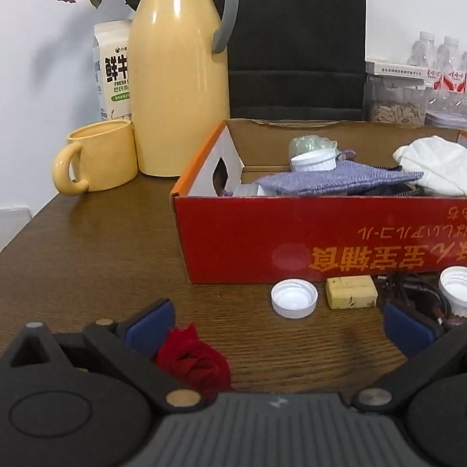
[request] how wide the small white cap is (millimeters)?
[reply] 30 mm
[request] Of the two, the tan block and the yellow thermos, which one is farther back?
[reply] Farther: the yellow thermos
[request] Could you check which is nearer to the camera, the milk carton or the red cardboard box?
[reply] The red cardboard box, by the look of it.
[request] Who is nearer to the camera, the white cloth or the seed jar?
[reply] The white cloth is closest.
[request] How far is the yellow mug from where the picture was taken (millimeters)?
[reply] Its depth is about 363 mm.
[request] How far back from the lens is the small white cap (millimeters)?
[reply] Estimated at 205 mm.
